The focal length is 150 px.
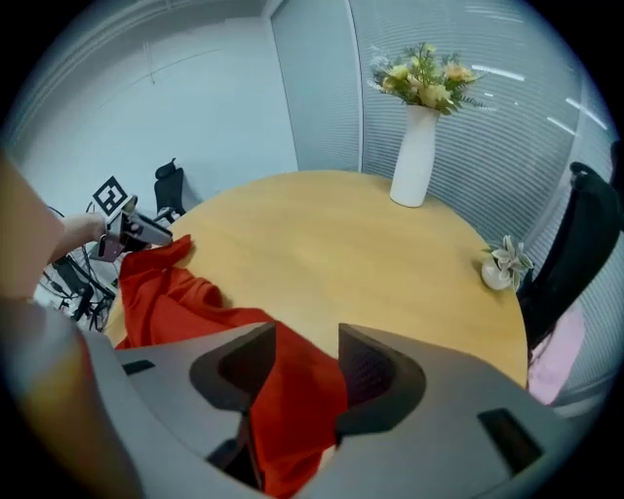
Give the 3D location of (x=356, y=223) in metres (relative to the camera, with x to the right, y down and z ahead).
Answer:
(0.102, -0.059, 0.298)

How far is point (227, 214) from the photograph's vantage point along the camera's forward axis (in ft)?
1.310

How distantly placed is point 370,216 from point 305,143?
1.586 m

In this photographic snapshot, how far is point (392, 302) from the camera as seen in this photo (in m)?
0.175

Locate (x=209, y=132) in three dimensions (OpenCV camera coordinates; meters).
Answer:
(-1.103, -1.337, 1.181)

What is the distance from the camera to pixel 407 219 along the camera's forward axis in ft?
0.954

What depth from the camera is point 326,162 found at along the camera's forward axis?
130.2 cm

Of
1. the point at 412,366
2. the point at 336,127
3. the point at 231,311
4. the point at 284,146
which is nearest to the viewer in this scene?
the point at 412,366

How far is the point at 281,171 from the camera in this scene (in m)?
1.806

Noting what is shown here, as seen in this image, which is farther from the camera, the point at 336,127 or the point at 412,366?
the point at 336,127

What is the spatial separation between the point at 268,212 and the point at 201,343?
0.353 metres

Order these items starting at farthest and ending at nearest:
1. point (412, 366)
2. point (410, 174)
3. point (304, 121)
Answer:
point (304, 121) > point (410, 174) > point (412, 366)

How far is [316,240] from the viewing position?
10.87 inches

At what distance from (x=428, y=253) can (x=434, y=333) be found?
143mm

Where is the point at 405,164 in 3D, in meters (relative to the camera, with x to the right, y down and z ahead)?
(0.229, -0.206, 0.279)

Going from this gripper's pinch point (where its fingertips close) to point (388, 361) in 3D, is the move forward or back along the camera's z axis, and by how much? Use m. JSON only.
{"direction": "back", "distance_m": 0.059}

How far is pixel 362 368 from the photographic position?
0.210ft

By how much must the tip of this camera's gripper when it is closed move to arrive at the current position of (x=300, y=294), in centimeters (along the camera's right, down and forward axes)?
(-0.3, 0.8, 9.4)

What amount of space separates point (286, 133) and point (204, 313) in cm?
203.9

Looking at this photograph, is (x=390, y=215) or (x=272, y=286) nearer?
(x=272, y=286)

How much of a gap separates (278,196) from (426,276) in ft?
1.397

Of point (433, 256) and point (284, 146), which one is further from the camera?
point (284, 146)

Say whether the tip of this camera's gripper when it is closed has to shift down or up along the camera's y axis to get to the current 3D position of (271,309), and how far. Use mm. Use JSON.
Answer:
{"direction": "down", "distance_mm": 26}

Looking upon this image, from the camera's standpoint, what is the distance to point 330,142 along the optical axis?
1.116 metres

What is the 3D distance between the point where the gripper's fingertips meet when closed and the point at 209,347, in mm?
67

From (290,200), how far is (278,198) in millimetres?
46

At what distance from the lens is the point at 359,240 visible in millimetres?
263
